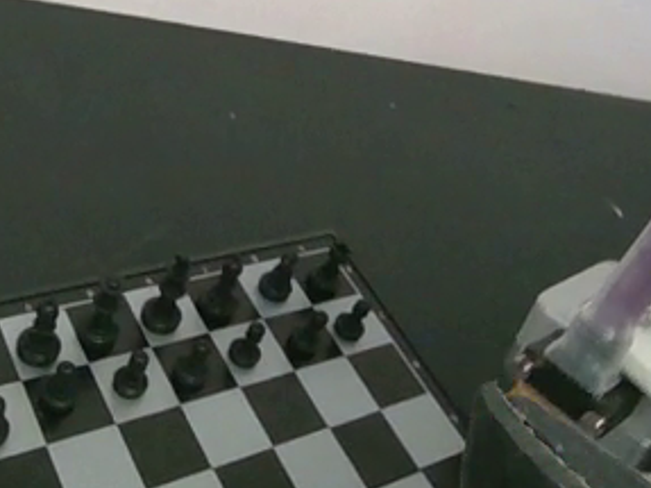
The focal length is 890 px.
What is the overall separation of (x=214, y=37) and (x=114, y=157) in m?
0.169

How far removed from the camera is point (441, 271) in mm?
550

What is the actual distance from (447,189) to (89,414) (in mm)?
315

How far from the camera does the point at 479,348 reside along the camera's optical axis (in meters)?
0.516

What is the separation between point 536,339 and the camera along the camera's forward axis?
22.4 centimetres

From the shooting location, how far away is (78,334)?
15.66 inches

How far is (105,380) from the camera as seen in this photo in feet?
1.279

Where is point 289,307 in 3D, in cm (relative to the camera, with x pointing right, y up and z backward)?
(-2.0, -3.1, -46.2)

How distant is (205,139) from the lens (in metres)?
0.551

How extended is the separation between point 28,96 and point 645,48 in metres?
0.539

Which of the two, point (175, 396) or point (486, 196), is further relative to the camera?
point (486, 196)

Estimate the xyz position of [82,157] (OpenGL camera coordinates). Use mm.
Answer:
(-140, 49, -499)

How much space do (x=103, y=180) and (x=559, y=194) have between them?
33.1 cm

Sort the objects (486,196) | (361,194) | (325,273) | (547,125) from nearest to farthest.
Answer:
(325,273) < (361,194) < (486,196) < (547,125)

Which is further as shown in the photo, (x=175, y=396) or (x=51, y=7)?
(x=51, y=7)

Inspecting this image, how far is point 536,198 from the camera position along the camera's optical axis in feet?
2.103

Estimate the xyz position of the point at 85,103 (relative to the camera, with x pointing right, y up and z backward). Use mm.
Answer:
(-149, 87, -533)

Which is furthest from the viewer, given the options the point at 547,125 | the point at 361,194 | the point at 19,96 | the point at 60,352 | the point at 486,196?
the point at 547,125

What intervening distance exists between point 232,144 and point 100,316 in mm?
193

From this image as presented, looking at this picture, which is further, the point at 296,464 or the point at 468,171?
the point at 468,171

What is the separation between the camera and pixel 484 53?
2.482 ft

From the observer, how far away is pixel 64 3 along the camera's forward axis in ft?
2.026

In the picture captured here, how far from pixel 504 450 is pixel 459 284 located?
0.460 metres
